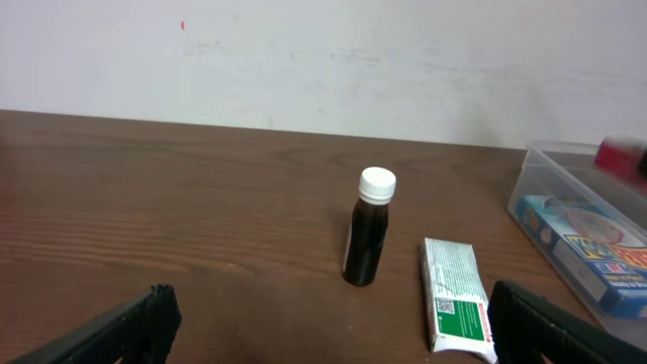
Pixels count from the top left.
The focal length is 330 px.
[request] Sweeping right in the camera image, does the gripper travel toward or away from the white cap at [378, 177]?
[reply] Toward
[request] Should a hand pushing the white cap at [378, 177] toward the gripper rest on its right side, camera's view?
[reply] Yes
